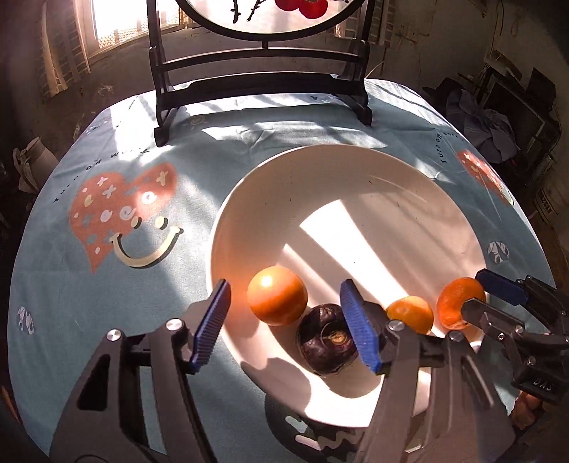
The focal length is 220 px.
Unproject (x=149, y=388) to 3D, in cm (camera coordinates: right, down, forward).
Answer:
(-10.2, 12.3, 10.7)

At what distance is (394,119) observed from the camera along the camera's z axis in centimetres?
35.2

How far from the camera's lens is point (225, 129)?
10.93 inches

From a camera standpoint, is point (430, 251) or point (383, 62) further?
point (383, 62)

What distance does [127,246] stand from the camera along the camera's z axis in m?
0.17

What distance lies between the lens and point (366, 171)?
0.23 m

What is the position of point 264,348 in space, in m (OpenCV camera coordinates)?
(-0.013, 0.078, 0.123)

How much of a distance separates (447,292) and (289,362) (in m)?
0.13

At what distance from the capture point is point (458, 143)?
32.5cm

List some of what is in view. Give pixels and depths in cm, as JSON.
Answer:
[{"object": "blue patterned tablecloth", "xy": [117, 271], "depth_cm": 15.5}, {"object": "dark stand", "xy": [263, 82], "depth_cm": 30.8}]

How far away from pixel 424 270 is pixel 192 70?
3.273 ft

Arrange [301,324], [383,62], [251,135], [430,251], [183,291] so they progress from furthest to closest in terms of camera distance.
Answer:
[383,62], [251,135], [430,251], [183,291], [301,324]

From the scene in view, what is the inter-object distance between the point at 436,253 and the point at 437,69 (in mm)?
1328

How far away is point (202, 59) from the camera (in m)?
0.24

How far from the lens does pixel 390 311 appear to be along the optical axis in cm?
13.1

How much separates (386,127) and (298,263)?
30.8 cm

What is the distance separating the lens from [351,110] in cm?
36.0

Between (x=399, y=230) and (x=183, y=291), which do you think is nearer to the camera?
(x=183, y=291)
